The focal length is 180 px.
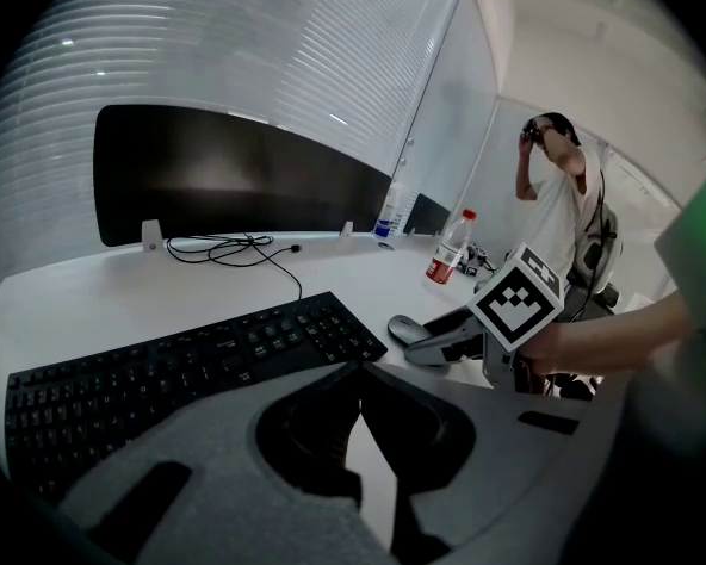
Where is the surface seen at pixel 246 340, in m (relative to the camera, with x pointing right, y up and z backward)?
(-0.109, -0.059, -0.165)

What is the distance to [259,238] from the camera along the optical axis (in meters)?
0.375

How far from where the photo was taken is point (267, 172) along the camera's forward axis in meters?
0.328

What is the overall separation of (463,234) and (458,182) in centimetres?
129.5

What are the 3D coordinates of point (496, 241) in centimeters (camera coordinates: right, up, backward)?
(141.9, 40.0, -146.2)

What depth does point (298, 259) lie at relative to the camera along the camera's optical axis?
385 mm

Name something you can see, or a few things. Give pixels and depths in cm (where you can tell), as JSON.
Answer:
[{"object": "keyboard", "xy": [178, 366]}, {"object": "person", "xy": [561, 204]}, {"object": "mouse", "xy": [402, 327], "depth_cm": 27.0}]

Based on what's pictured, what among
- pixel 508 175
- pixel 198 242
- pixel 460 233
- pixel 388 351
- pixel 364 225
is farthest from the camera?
pixel 508 175

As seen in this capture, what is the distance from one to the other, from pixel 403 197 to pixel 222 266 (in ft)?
2.324

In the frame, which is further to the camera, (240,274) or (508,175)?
(508,175)

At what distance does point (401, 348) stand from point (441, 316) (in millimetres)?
85

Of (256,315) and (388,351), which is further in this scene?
(388,351)

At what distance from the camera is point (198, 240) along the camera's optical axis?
304 millimetres

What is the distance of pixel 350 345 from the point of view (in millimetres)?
211

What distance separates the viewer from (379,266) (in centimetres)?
49.3

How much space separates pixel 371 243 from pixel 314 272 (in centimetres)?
34.6

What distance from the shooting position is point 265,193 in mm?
354

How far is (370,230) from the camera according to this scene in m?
0.724
